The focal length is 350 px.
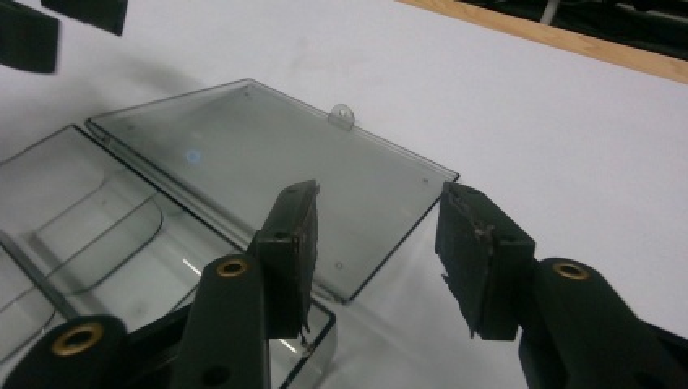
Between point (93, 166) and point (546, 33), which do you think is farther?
point (546, 33)

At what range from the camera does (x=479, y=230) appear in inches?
2.88

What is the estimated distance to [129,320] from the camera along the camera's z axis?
167mm

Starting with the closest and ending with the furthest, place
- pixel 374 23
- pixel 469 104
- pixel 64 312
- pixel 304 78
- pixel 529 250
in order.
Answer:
pixel 529 250 → pixel 64 312 → pixel 469 104 → pixel 304 78 → pixel 374 23

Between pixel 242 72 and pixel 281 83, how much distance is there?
0.040 meters

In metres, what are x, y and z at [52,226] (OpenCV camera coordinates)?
(-0.168, 0.019, 0.202)

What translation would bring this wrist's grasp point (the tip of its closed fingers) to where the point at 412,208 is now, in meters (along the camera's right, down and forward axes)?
(0.032, 0.002, 0.095)

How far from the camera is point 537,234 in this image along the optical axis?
0.642 feet

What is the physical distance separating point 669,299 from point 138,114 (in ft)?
1.141

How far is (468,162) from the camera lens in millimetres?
230

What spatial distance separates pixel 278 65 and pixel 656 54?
362mm

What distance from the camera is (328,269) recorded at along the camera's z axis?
18.4 centimetres

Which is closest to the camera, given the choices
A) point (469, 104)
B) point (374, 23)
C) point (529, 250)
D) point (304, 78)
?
point (529, 250)

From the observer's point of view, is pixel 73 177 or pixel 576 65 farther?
pixel 576 65

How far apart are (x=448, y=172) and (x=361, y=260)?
84 millimetres

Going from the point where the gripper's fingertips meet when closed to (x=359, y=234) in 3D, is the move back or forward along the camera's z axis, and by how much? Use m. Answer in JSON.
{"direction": "forward", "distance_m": 0.085}

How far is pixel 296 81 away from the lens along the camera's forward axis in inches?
11.38

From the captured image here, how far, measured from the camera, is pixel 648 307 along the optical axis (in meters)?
0.169

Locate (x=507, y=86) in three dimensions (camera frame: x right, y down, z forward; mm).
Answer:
(130, -86, 280)

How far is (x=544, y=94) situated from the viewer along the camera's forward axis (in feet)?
0.893

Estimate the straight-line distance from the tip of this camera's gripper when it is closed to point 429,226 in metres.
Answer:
0.097

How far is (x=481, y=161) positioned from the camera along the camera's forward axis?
230 mm

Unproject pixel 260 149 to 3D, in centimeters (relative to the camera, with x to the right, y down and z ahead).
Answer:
(-5.6, -3.0, 24.0)

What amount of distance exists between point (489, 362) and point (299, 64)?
26.1 cm

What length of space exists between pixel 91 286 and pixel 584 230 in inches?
10.45

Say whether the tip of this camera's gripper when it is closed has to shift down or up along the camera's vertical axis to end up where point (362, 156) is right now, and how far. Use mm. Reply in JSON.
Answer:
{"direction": "up", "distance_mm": 32}

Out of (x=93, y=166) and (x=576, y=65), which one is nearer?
(x=93, y=166)
